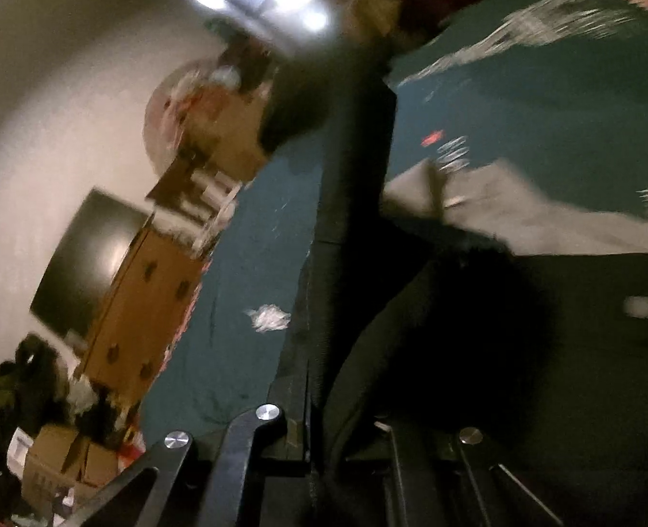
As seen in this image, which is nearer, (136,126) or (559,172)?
(559,172)

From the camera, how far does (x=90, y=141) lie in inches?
54.76

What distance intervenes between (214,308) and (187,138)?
1475 mm

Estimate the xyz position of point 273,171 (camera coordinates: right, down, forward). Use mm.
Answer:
(-143, -266, 817)

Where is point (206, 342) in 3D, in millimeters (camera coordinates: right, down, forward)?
(-234, 155, 545)

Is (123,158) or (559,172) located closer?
(559,172)

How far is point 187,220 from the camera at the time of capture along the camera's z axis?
173.5 centimetres

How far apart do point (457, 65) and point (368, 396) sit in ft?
1.901

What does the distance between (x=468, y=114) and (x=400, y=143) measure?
11.7 centimetres

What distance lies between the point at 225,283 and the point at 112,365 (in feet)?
3.182

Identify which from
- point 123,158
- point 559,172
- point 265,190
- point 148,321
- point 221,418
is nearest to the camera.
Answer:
point 559,172

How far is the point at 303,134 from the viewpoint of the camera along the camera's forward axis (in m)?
0.845

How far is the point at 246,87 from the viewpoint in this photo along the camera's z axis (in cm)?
167.1

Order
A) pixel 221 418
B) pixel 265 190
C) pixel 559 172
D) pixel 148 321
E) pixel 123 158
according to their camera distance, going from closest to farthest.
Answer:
pixel 559 172 < pixel 221 418 < pixel 265 190 < pixel 148 321 < pixel 123 158

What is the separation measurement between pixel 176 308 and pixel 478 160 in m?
1.396

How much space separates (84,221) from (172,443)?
1.866 metres

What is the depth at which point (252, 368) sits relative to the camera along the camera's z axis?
0.391m

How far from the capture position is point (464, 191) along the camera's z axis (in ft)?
0.878

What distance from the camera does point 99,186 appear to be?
1439 mm

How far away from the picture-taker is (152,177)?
5.423 ft

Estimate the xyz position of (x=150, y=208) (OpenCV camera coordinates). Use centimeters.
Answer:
(-108.3, -35.9, 161.7)

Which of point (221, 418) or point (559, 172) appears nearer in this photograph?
point (559, 172)

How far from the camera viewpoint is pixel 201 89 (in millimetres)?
1555
